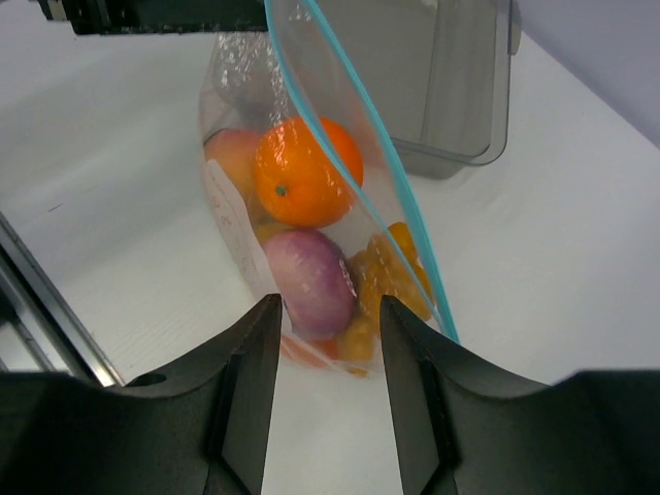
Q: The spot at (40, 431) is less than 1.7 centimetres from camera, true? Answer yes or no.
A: no
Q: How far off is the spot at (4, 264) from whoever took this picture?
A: Approximately 39.2 centimetres.
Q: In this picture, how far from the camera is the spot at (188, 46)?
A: I'd say 50.8 centimetres.
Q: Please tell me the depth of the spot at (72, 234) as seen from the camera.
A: About 41.0 centimetres.
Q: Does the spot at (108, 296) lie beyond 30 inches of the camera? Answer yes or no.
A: no
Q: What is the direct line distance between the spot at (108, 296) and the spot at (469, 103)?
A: Around 47.1 centimetres.
